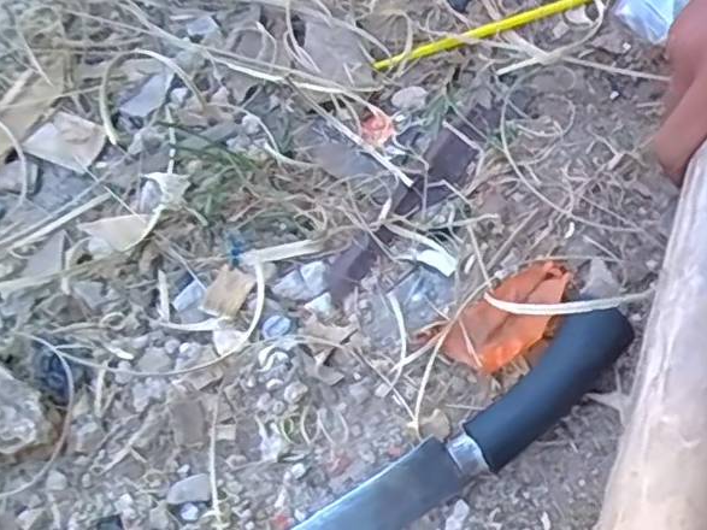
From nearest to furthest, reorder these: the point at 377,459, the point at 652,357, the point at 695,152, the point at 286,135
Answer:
the point at 652,357 < the point at 695,152 < the point at 377,459 < the point at 286,135

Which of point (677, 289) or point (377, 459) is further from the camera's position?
point (377, 459)

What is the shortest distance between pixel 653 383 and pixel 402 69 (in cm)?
30.2

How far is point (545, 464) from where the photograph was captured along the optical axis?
14.88 inches

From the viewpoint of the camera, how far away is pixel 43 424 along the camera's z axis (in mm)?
378

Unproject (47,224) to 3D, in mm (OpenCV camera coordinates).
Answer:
(-183, -24, 454)

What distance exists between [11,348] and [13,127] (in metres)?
0.145

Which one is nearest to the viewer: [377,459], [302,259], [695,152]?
[695,152]

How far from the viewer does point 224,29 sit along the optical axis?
0.512 m

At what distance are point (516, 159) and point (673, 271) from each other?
18.4 cm

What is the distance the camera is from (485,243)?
437 millimetres

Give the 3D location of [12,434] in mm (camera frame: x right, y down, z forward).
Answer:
(-167, 83, 372)

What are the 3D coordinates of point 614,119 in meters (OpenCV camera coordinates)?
(0.170, -0.095, 0.475)

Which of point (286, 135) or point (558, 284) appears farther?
point (286, 135)

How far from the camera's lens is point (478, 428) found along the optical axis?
0.368m

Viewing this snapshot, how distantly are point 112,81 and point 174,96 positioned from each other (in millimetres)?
43

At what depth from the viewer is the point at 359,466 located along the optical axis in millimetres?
385

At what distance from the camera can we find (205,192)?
45.2 cm

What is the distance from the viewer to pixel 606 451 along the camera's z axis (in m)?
0.377

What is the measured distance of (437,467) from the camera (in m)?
0.367

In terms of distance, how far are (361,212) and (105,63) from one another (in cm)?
20.7

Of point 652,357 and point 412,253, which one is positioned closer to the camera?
point 652,357

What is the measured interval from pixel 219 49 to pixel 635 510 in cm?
38.9
